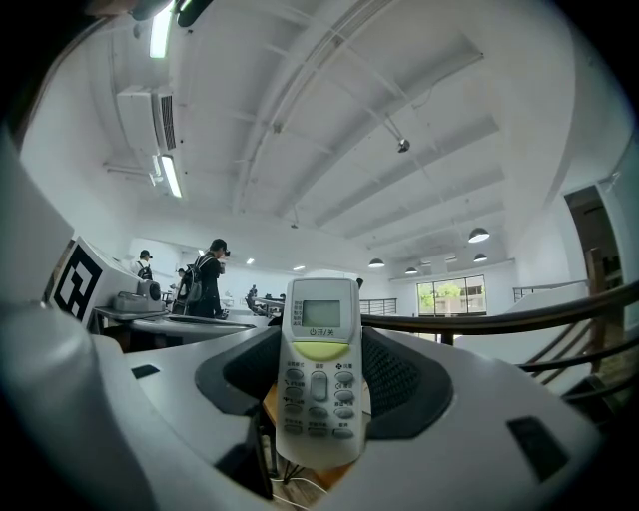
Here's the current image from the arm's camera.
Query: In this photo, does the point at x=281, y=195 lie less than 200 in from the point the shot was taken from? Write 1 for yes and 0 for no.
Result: 1
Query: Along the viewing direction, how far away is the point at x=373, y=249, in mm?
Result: It's roughly 5566 mm from the lens.
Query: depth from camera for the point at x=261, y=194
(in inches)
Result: It's about 128 in away.
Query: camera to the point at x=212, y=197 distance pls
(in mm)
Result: Somewhere near 3007 mm.
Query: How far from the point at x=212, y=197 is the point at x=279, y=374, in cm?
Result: Around 416 cm, point to point.
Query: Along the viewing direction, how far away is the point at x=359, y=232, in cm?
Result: Looks like 486 cm.
